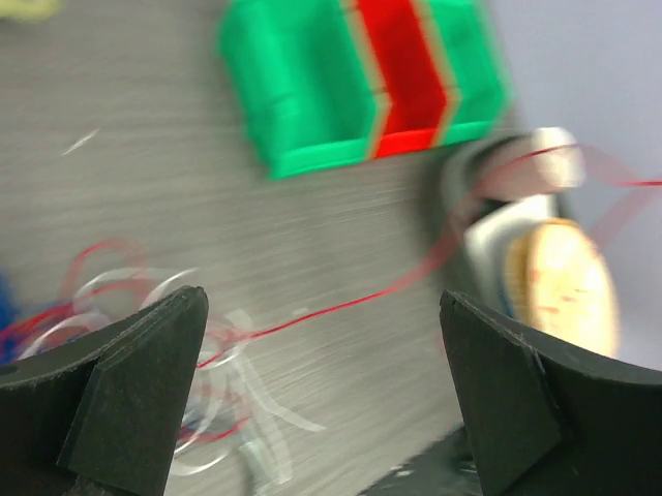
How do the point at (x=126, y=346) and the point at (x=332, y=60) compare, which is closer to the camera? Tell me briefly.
Closer: the point at (x=126, y=346)
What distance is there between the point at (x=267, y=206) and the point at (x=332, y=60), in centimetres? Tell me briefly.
About 17.3 cm.
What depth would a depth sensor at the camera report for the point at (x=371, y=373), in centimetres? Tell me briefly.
It's about 43.7 cm away.
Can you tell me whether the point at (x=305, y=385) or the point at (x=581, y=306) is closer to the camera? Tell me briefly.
The point at (x=305, y=385) is in front.
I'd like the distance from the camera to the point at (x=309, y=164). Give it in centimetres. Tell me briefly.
Estimated at 40.4 cm.
